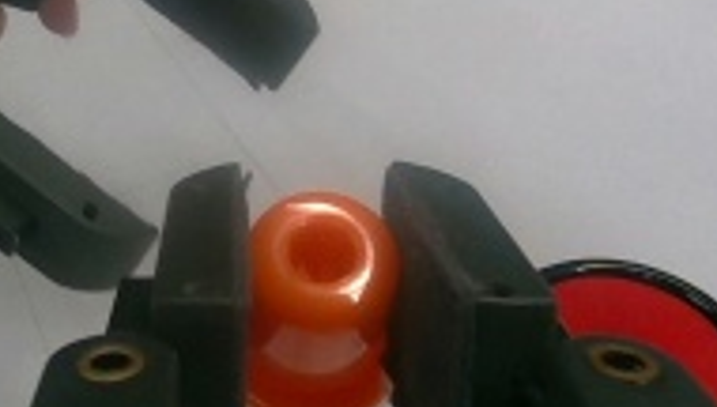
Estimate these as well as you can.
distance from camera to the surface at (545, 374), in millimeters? 74 mm, roughly.
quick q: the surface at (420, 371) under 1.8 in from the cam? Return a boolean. false
